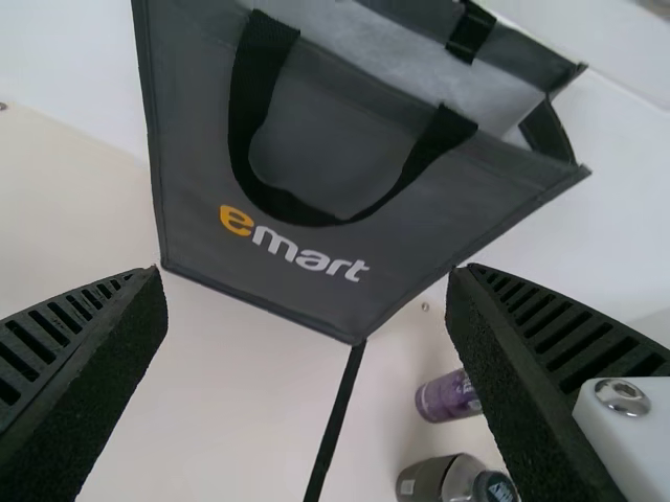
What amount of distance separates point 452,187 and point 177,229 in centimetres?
29.3

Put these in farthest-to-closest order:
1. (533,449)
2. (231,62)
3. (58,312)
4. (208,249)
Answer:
(208,249) > (231,62) > (58,312) > (533,449)

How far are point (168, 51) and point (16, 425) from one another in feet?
0.848

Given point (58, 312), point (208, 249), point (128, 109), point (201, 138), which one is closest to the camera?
point (58, 312)

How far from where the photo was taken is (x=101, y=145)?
1.981 feet

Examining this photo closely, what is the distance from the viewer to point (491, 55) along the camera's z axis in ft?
1.054

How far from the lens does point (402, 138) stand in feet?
0.863

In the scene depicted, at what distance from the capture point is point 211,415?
18.97 inches

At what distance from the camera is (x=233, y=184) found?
0.343 m

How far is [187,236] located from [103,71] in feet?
0.807

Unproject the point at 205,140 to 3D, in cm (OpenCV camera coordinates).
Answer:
(-9.9, -8.4, 31.3)

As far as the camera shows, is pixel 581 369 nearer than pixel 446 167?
Yes

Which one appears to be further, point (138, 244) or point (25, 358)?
point (138, 244)

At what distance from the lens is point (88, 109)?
22.20 inches

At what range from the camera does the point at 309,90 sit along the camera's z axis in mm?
251

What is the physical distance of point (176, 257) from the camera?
50.6 centimetres

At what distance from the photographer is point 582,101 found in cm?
35.9

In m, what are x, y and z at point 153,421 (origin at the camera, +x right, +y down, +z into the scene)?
(-0.206, 0.194, 0.460)

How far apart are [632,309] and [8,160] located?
0.863 m

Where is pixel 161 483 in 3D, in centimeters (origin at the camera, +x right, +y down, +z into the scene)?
(-18.6, 24.9, 43.5)

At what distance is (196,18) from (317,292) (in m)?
0.303

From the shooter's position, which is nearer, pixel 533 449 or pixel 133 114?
pixel 533 449

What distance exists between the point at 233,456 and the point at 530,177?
1.397 feet
